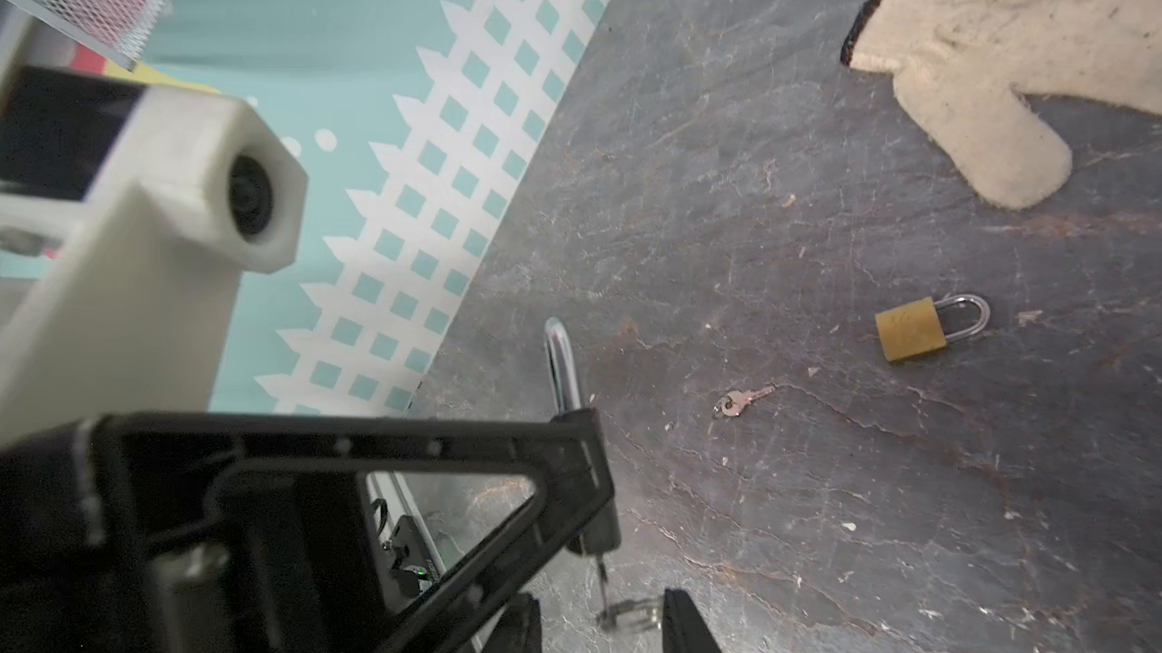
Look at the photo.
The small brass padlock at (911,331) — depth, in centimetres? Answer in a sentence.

Looking through the camera, the small brass padlock at (911,331) is about 21.0 cm away.

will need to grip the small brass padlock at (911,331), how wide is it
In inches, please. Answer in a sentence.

The physical width of the small brass padlock at (911,331) comes out to 0.9 in.

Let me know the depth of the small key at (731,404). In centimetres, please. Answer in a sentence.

Seen from the camera, the small key at (731,404) lies at a depth of 27.3 cm.

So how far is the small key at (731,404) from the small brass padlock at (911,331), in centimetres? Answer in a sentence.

The Euclidean distance from the small key at (731,404) to the small brass padlock at (911,331) measures 9.8 cm.

